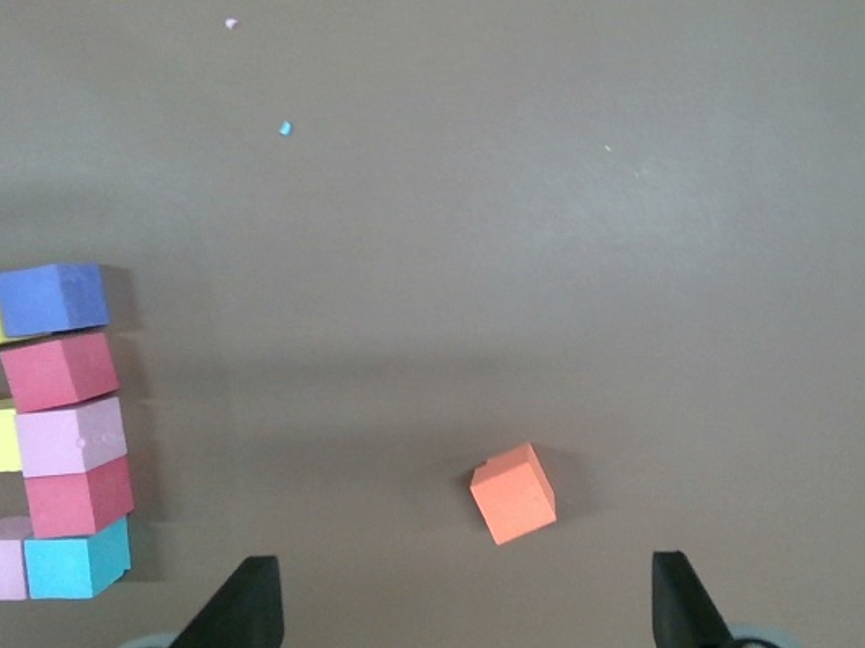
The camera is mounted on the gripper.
Test item: indicate whether the cube at 511,490 is located left or right of the gripper.
A) right
B) left
A
How far should I advance the hand so its fingertips are level with the cube at 511,490?
A) 78 cm
B) 20 cm
C) 39 cm
D) 10 cm
C
